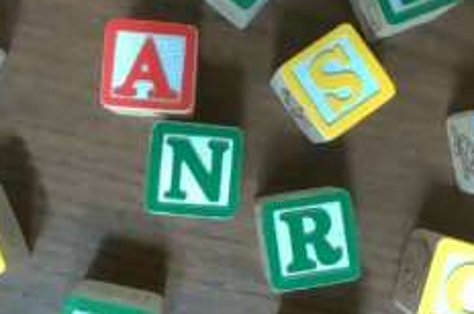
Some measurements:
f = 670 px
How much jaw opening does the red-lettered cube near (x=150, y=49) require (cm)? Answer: 2.9 centimetres
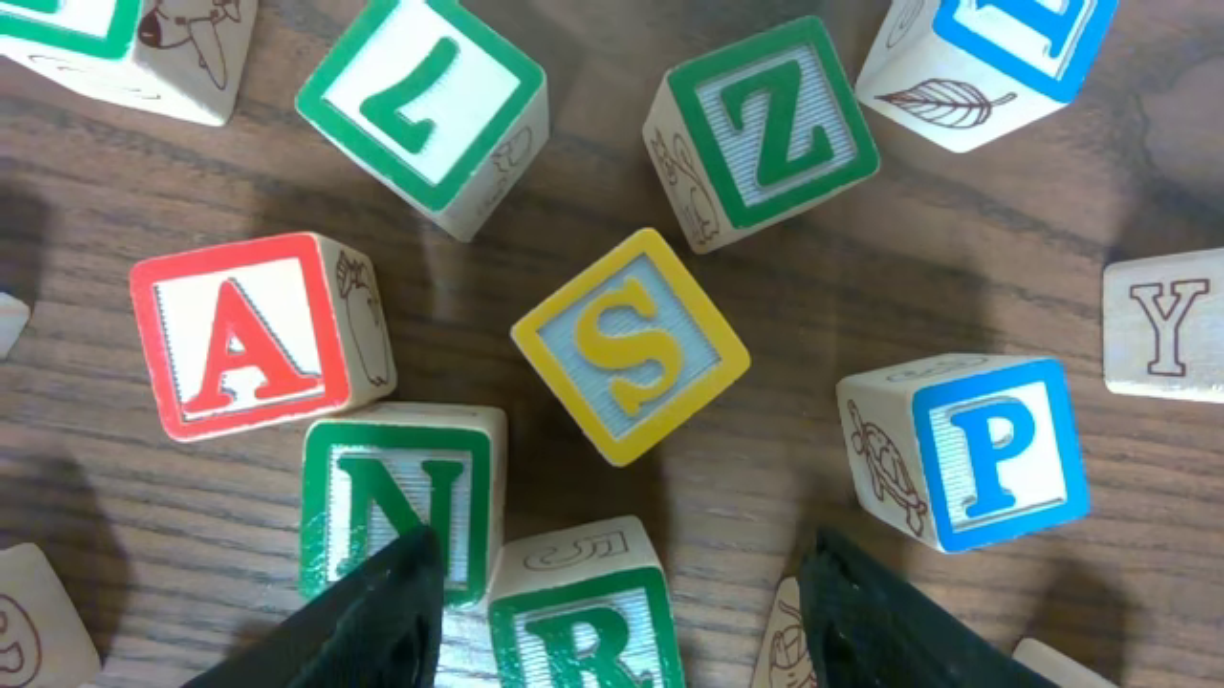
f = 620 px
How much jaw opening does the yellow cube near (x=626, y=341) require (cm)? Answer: 3.0 centimetres
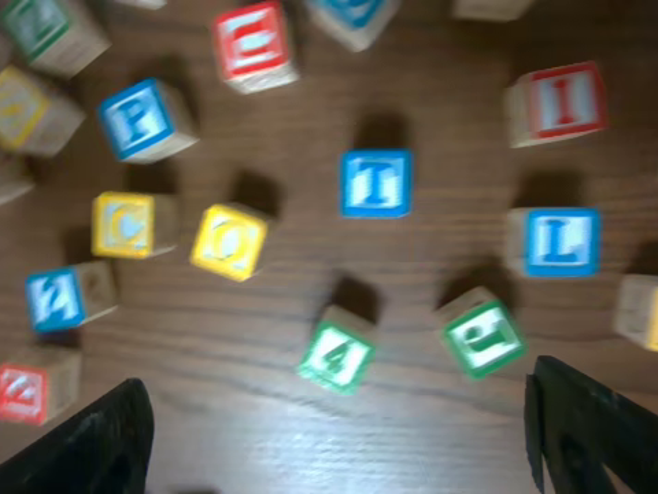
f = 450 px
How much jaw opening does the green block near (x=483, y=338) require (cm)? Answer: 3.1 centimetres
